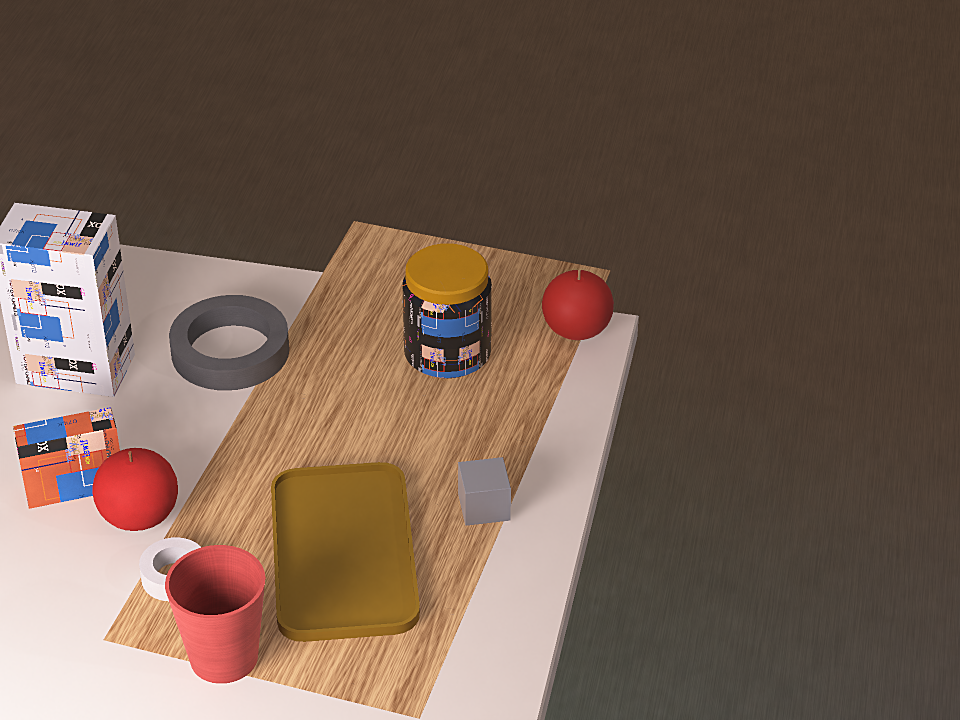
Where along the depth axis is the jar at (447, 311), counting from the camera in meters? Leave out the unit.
1.82
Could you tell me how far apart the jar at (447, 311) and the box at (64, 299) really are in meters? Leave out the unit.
0.34
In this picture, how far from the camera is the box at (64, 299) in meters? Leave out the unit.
1.79
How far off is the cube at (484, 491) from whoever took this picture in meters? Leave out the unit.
1.71
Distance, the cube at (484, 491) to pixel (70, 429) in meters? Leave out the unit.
0.35
